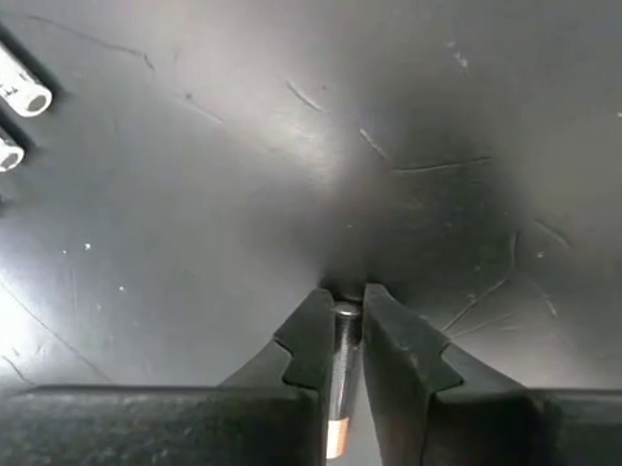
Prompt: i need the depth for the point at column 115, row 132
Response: 0.116 m.

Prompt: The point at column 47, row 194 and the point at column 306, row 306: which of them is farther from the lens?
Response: The point at column 47, row 194.

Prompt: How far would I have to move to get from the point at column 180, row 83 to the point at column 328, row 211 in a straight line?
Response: 0.050 m.

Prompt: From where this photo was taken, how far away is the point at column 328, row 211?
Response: 0.107 m.

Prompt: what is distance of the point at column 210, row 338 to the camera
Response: 0.126 m.

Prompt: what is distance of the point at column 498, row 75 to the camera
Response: 0.090 m.

